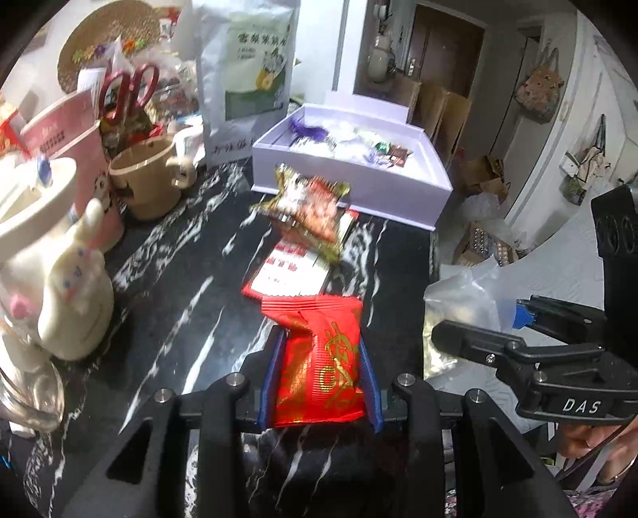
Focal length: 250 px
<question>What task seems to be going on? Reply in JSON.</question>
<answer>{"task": "picking up a red packet from the table"}</answer>
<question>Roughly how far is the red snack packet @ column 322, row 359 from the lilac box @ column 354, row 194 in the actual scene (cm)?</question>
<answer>20.2 centimetres</answer>
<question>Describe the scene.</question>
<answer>A black gripper reaches over a dark marble-patterned table toward some small packets. An open pale purple box sits behind them, with mugs, a white rabbit figure and a silver pouch to the left. A doorway, hanging bags and another gripper marked UMI are visible on the right.</answer>
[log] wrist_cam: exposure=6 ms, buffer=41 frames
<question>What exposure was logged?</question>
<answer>6 ms</answer>
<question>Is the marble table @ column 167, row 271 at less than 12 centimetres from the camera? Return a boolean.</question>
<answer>false</answer>
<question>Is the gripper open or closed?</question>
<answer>The near gripper is open, with its fingers on either side of a red packet.</answer>
